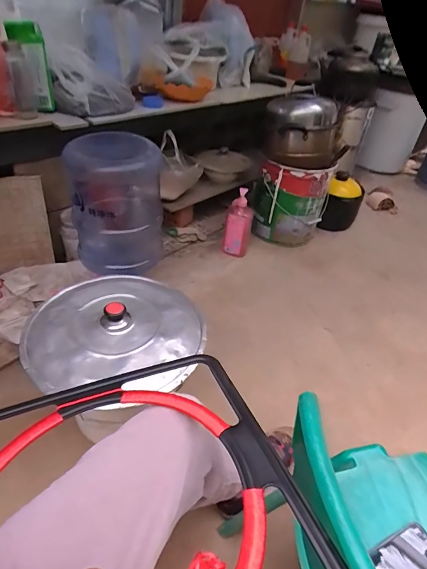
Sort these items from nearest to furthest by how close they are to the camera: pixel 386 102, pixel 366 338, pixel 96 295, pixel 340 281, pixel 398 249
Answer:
pixel 96 295 → pixel 366 338 → pixel 340 281 → pixel 398 249 → pixel 386 102

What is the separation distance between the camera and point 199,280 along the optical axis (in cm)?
131.5

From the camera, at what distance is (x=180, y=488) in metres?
0.39

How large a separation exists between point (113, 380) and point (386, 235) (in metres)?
1.66

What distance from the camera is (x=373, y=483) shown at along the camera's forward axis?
0.58 m

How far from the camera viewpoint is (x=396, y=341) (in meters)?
1.15

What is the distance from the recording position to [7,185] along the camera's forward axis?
1105 mm

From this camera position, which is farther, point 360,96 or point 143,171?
point 360,96

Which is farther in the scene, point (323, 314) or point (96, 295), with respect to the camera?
point (323, 314)

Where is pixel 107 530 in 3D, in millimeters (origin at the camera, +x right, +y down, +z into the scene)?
(-98, 226, 342)

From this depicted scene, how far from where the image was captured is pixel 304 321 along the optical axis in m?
1.20

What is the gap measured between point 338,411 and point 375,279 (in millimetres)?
693

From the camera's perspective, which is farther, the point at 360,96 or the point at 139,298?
the point at 360,96

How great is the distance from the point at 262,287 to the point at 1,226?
860mm

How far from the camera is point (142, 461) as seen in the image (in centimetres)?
37.0

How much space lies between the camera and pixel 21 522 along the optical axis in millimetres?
344

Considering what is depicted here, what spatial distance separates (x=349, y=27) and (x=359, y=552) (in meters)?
2.54

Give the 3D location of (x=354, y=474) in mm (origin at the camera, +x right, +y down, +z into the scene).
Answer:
(222, 300, 588)

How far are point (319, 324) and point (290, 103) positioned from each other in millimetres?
799

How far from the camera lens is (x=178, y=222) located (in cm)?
155.0

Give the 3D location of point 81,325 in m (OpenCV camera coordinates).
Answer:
(-0.260, 0.080, 0.731)

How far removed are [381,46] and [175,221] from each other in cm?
172.2

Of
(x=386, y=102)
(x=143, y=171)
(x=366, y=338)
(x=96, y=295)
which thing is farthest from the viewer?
(x=386, y=102)
